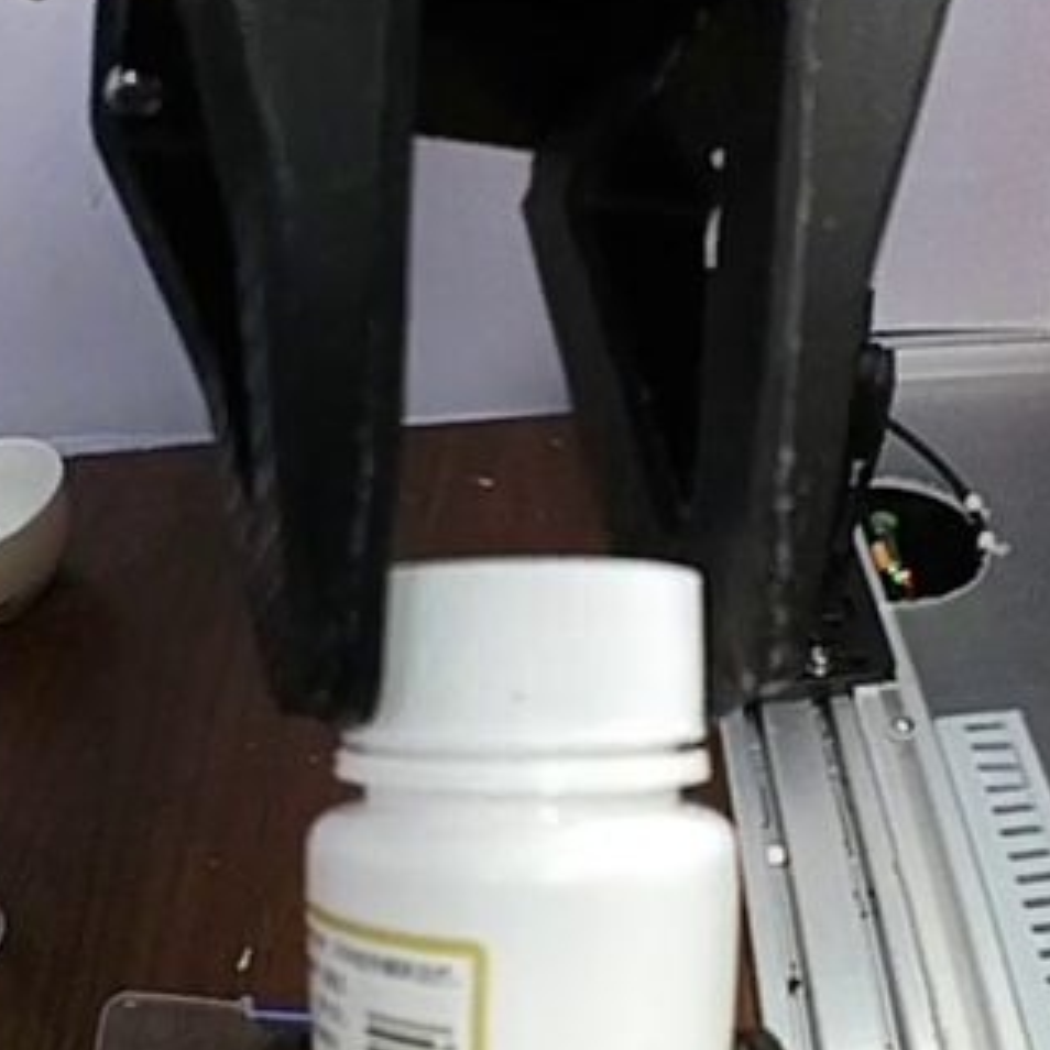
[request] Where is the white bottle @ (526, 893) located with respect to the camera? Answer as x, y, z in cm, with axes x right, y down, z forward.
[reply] (0.1, 2.4, 6.8)
